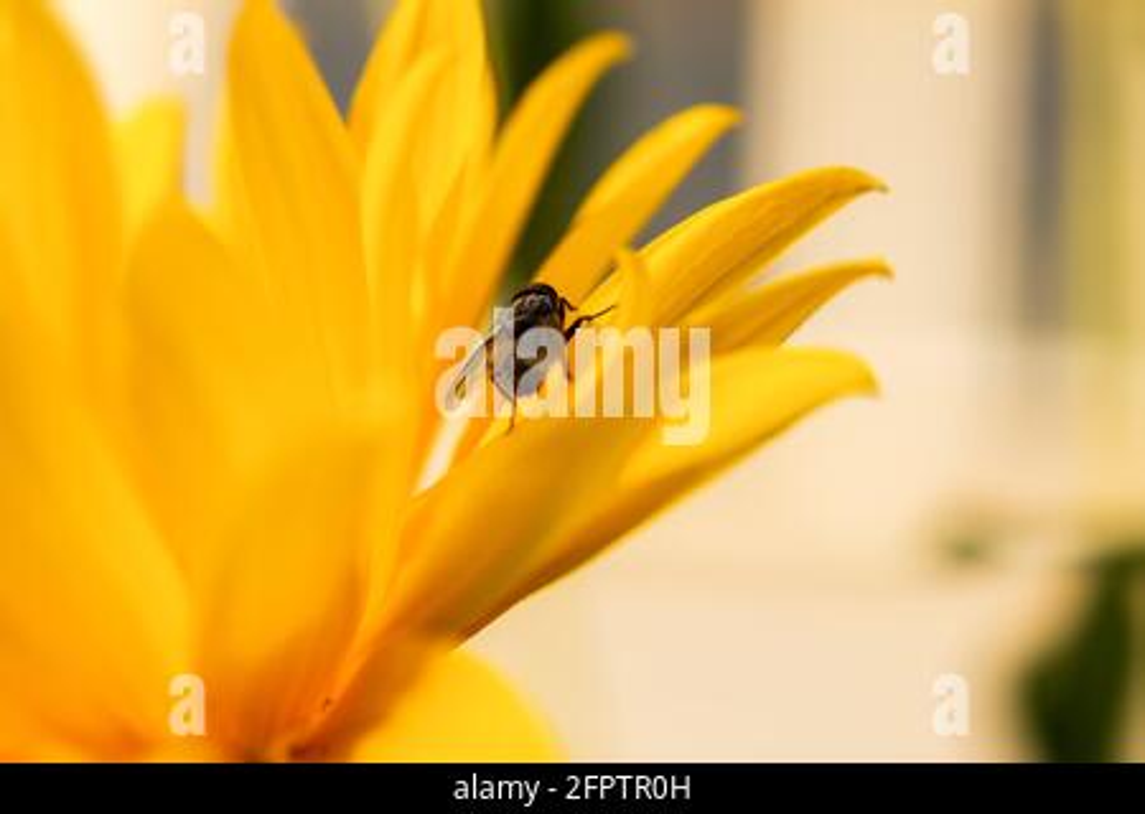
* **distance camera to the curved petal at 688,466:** 139 millimetres.
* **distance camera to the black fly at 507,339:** 156 millimetres.
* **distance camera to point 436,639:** 139 millimetres.
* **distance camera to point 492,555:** 137 millimetres.
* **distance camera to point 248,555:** 133 millimetres.
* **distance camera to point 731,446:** 139 millimetres.
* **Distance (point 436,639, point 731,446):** 16 millimetres.
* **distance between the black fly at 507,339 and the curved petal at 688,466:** 20 millimetres.
